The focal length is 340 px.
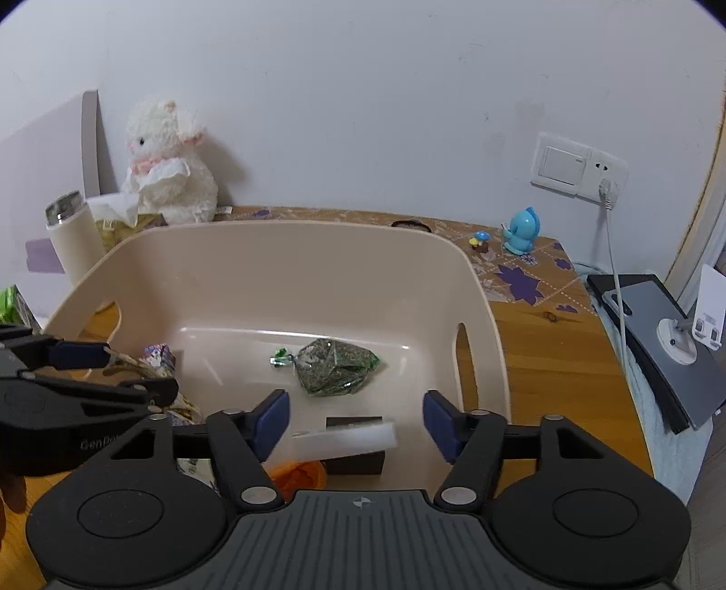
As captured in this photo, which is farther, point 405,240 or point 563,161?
point 563,161

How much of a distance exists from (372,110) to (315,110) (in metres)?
0.08

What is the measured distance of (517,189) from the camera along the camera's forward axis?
47.1 cm

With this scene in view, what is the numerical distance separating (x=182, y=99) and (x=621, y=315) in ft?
2.52

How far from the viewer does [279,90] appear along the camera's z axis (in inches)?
16.06

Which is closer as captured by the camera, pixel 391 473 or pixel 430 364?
pixel 391 473

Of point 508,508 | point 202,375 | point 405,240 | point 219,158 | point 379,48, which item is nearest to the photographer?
point 508,508

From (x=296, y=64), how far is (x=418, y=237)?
358 millimetres

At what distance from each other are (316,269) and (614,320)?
0.46 meters

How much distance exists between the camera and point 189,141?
38.9 centimetres

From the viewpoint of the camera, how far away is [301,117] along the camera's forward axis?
43.8 cm

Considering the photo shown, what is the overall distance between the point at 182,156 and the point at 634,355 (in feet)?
2.45

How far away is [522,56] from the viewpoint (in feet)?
1.07

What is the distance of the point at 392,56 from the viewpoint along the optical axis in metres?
0.36

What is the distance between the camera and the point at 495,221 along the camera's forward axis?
1.695ft

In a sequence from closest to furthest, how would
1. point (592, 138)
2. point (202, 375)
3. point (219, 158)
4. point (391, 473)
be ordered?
point (391, 473)
point (202, 375)
point (592, 138)
point (219, 158)

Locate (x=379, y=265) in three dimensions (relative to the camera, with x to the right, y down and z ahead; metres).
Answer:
(0.012, -0.042, 0.270)

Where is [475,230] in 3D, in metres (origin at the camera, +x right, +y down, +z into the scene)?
(0.175, -0.138, 0.503)

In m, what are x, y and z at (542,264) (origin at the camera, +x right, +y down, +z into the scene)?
(0.261, -0.079, 0.445)

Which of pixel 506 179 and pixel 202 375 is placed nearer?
pixel 202 375

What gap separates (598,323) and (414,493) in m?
0.42

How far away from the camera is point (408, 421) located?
260 millimetres

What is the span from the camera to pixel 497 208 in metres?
0.50
